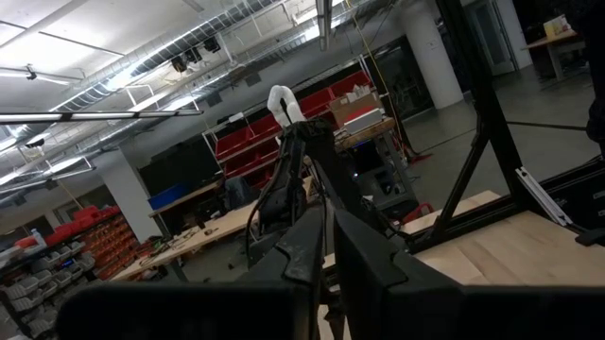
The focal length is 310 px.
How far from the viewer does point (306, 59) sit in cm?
515.6

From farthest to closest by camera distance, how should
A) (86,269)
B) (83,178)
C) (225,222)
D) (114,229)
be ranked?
(83,178) → (114,229) → (86,269) → (225,222)

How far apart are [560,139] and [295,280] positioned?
12.512ft

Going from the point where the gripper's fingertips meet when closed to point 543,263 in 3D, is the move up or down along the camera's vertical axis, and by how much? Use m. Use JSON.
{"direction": "down", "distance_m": 0.151}

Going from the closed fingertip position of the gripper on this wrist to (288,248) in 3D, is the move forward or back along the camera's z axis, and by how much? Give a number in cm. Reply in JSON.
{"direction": "back", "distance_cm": 3.4}

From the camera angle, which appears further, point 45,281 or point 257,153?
point 257,153

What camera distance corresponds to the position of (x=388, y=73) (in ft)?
17.10

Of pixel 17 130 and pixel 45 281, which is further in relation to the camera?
pixel 17 130

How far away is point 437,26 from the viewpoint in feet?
16.49

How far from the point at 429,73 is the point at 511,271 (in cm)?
521.4

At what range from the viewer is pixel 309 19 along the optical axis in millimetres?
4460

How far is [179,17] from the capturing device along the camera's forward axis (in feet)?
12.17

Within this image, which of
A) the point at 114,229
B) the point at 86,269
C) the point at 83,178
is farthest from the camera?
the point at 83,178

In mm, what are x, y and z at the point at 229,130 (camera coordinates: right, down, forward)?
(-1234, -689, 4994)

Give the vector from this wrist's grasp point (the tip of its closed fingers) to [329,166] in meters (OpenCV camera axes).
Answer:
(0.045, -0.033, 0.584)

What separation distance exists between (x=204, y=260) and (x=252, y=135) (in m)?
2.01

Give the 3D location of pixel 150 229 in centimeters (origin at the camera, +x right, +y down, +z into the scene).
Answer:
(-256.5, 94.9, 506.7)

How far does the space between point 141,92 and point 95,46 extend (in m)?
1.27

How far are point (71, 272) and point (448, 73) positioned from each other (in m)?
6.12

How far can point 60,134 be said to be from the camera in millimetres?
4606

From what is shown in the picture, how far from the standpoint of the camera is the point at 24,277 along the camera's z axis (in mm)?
3419

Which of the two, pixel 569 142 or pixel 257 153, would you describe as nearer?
pixel 569 142

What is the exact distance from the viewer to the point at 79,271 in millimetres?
3684

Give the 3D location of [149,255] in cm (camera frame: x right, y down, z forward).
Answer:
(-142.1, 75.7, 278.7)

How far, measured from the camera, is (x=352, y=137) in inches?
96.95

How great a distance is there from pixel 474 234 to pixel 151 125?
536.8 cm

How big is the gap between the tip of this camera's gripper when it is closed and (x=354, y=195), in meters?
0.61
